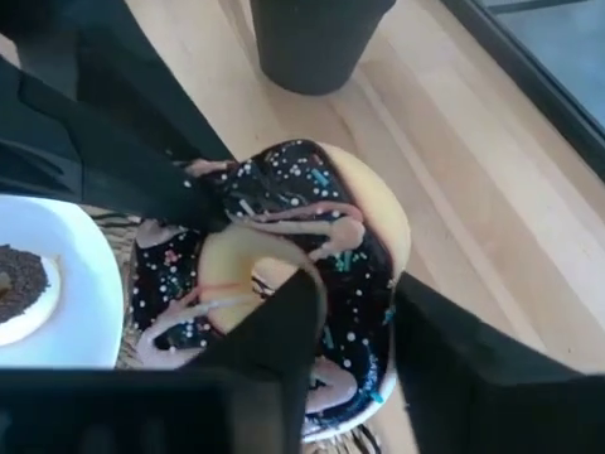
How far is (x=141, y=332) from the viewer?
0.11 meters

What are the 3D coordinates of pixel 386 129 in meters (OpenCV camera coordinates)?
(0.069, -0.080, 0.334)

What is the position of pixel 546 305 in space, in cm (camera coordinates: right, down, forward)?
(16.4, 5.3, 26.9)

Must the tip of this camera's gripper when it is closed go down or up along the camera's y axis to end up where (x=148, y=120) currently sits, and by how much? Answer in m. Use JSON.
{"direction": "up", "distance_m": 0.046}

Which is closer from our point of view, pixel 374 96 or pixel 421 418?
pixel 421 418

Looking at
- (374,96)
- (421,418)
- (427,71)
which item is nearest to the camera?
(421,418)

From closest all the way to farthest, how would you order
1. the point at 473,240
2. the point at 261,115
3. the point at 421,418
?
1. the point at 421,418
2. the point at 473,240
3. the point at 261,115

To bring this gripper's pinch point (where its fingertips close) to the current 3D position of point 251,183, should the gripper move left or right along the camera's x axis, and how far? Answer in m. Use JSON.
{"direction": "left", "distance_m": 0.026}

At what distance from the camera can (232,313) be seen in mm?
106

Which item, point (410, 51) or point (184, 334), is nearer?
point (184, 334)

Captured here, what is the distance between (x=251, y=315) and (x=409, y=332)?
1.29 inches

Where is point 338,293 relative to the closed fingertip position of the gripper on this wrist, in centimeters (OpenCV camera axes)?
(-0.6, -0.4, -1.8)

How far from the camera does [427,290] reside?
0.09m

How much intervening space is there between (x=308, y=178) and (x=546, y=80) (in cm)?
37.9

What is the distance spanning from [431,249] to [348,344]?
0.21m

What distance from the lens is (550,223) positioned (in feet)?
1.00

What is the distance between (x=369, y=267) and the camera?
0.293 feet

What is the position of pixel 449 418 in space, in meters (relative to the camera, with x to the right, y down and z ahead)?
(0.025, 0.032, 0.067)

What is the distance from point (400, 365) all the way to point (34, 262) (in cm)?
19.9

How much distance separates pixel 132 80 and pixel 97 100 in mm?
16

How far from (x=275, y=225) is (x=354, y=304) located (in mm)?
26

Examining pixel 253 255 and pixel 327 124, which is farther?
pixel 327 124

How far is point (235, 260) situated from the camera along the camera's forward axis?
0.355 ft

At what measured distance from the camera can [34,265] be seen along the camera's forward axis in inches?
8.28

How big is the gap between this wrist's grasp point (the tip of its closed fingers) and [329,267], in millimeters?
21

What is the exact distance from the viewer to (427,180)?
0.31 m

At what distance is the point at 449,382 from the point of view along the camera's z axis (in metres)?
0.07
